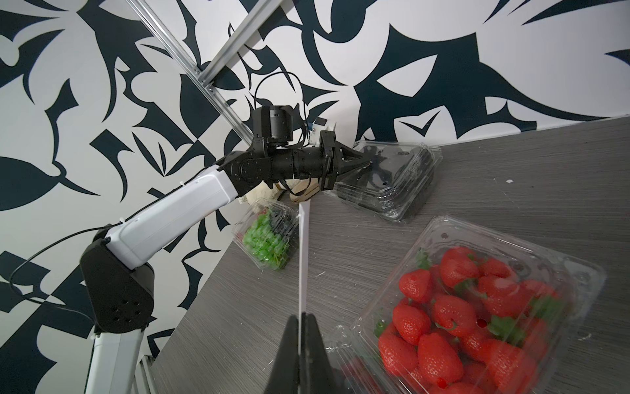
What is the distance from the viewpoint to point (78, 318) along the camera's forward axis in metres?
0.56

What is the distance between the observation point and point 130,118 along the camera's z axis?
24.70 inches

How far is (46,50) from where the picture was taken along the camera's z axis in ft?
1.70

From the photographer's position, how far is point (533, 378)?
0.613ft

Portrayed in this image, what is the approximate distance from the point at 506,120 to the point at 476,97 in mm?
67

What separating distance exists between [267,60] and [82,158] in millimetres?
531

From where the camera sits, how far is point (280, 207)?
549 millimetres

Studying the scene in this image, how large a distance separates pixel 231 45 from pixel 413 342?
68.6 cm

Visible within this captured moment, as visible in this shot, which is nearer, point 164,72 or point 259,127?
point 259,127

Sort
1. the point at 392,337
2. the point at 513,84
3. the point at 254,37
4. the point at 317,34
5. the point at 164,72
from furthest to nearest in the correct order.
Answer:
the point at 164,72, the point at 254,37, the point at 317,34, the point at 513,84, the point at 392,337

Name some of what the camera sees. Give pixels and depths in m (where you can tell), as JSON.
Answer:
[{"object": "strawberry box", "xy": [476, 307], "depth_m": 0.234}, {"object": "white sticker sheet", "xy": [303, 256]}]

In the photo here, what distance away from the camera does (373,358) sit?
0.26 m

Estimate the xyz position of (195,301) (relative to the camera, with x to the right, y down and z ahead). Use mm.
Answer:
(-333, 292, 677)

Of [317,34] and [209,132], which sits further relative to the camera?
[209,132]

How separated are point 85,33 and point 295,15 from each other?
21.70 inches

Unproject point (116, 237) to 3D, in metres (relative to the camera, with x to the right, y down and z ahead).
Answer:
(-0.251, 0.048, 0.296)

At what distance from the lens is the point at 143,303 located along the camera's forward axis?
314 millimetres

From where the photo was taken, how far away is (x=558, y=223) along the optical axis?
0.28m
